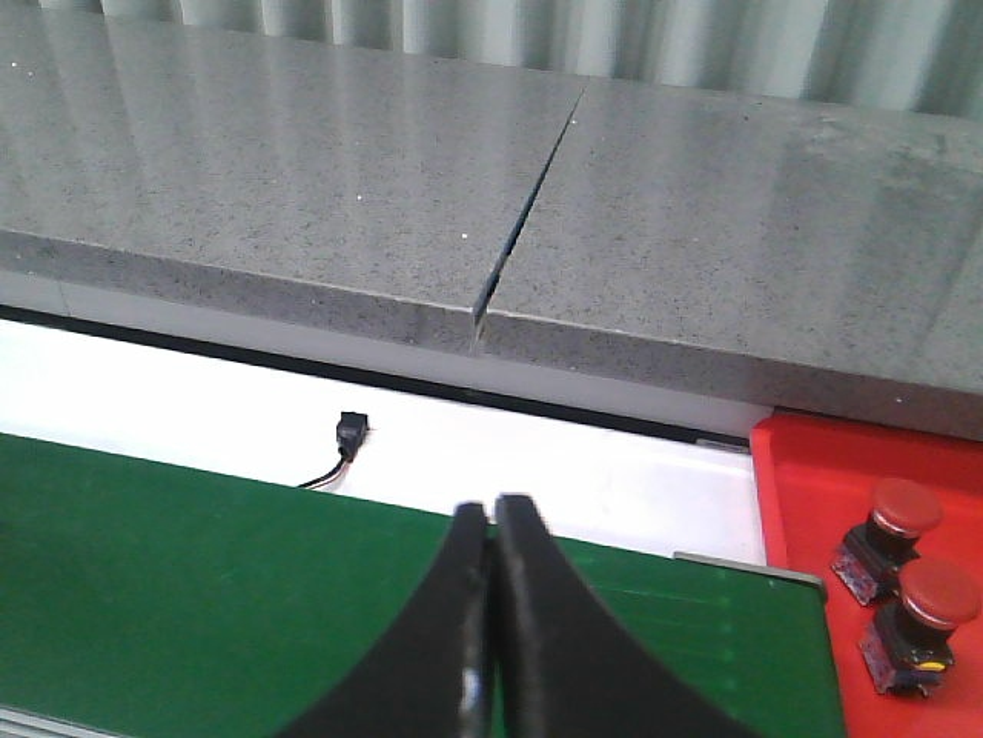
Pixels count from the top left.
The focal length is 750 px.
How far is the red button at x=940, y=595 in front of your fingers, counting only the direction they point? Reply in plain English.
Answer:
Along the tool axis, the red button at x=940, y=595 sits beyond the tool tip by 9 in.
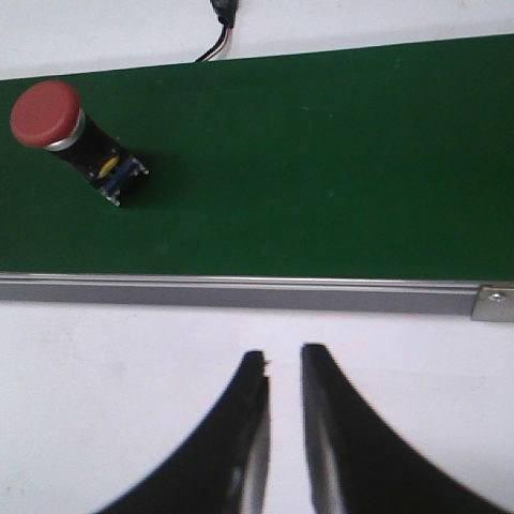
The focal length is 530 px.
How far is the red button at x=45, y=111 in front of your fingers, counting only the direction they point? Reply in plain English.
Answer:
Along the tool axis, the red button at x=45, y=111 sits beyond the tool tip by 6 in.
